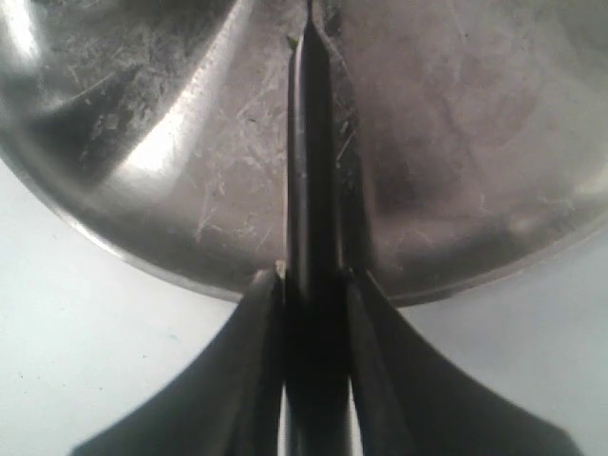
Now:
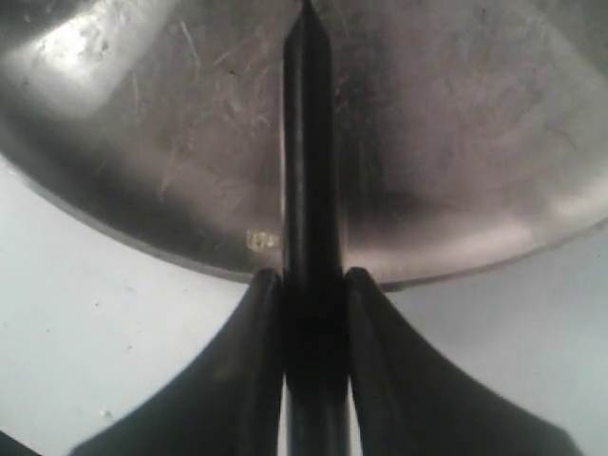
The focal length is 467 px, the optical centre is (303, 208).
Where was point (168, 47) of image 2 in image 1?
[199, 107]
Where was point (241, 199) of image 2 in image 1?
[270, 234]
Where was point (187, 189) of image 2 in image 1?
[220, 229]
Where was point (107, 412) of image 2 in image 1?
out of view
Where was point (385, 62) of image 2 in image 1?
[385, 91]
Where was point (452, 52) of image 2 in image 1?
[445, 74]
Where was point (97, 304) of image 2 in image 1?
[144, 356]
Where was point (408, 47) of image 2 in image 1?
[404, 75]
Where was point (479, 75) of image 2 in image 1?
[474, 90]
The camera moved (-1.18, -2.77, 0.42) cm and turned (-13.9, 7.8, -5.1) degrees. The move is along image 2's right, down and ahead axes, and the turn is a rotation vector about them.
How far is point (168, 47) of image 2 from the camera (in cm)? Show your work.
Match in image 1: (199, 107)
Lens distortion: small
With the camera's turn undone = (199, 107) rotated by (13.9, -7.8, 5.1) degrees = (133, -42)
Parallax in y = -42 - 47 = -89 px
Pixels from centre = -42 - 208 = -250 px
Depth = (focal length * move down - pixels from centre * move ahead) / parallax = (467 * (-2.77) - (-250) * 0.42) / (-89) = (-1293.59 - (-105)) / (-89) = -1188.59 / (-89) = 13.4 cm
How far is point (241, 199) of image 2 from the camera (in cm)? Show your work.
Match in image 1: (270, 234)
Lens distortion: small
With the camera's turn undone = (270, 234) rotated by (13.9, -7.8, 5.1) degrees = (207, 113)
Parallax in y = 113 - 199 = -86 px
Pixels from centre = 113 - 208 = -95 px
Depth = (focal length * move down - pixels from centre * move ahead) / parallax = (467 * (-2.77) - (-95) * 0.42) / (-86) = (-1293.59 - (-39.9)) / (-86) = -1253.69 / (-86) = 14.6 cm
